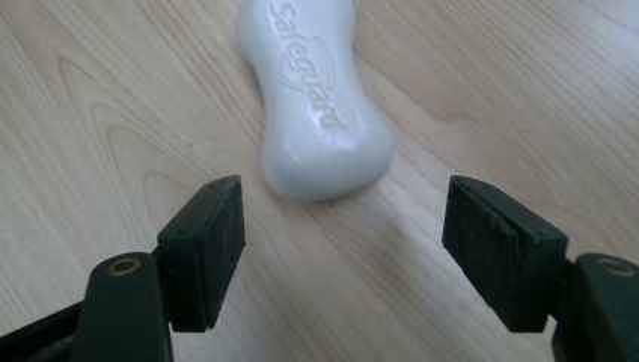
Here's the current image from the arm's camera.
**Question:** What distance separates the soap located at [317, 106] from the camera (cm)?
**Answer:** 12.0 cm.

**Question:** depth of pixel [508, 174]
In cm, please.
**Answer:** 14.2 cm.

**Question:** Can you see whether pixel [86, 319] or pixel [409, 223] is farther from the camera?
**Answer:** Pixel [409, 223].

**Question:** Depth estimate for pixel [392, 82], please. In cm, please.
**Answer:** 15.2 cm.

